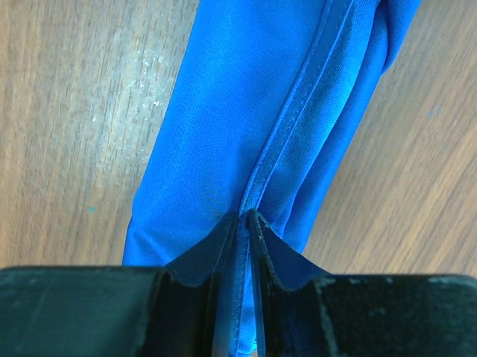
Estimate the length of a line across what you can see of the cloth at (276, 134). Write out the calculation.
Actual span ≈ 8.3 cm
Edge pixels: (172, 99), (342, 156)
Span in the image = sqrt((342 - 172)^2 + (156 - 99)^2) = 179 px
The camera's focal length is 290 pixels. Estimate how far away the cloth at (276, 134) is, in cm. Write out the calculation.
Distance from the camera = focal length * actual span / span in the image = 290 * 8.3 / 179 = 13.4 cm
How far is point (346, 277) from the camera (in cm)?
3.3
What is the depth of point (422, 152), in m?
0.15
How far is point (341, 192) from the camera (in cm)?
15.2
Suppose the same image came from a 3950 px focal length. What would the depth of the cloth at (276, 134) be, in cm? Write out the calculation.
Distance from the camera = focal length * actual span / span in the image = 3950 * 8.3 / 179 = 183.2 cm
